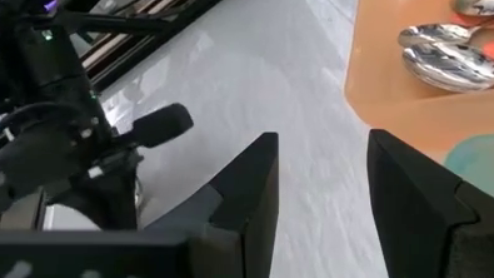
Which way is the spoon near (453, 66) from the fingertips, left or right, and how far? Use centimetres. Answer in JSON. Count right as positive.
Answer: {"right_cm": 10.9}
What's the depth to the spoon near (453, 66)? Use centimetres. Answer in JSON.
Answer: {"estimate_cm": 28.4}
